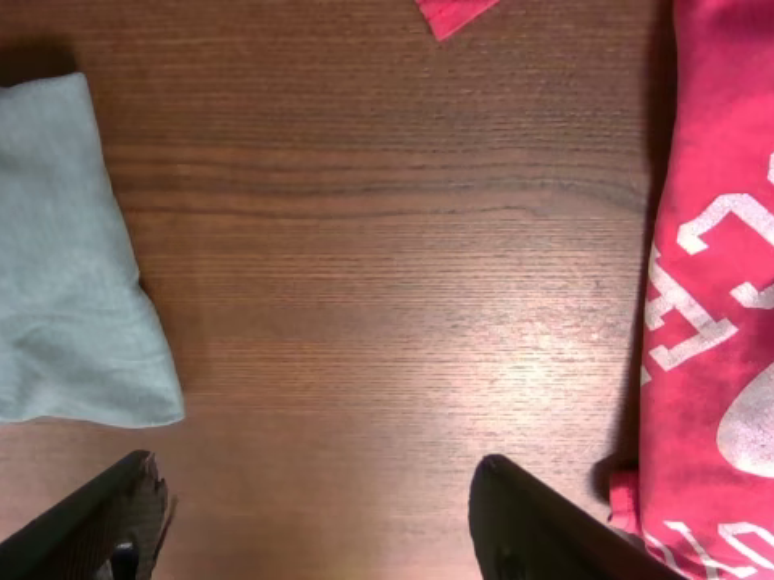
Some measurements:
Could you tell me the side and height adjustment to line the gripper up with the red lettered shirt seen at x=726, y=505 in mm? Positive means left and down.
(-185, +114)
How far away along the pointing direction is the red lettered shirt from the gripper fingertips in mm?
102
